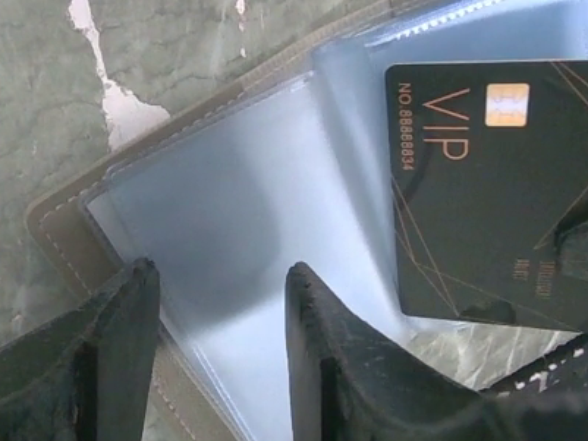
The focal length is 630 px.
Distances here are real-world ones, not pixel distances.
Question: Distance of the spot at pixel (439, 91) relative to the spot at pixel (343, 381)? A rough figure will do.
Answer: ~0.09m

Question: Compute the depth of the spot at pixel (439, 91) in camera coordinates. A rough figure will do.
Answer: ~0.14m

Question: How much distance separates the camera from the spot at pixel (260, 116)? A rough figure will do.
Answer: ~0.16m

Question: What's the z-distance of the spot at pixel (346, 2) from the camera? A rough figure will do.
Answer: ~0.16m

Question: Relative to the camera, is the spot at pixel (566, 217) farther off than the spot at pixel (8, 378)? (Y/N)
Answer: Y

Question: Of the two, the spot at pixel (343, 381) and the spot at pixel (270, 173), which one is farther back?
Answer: The spot at pixel (270, 173)

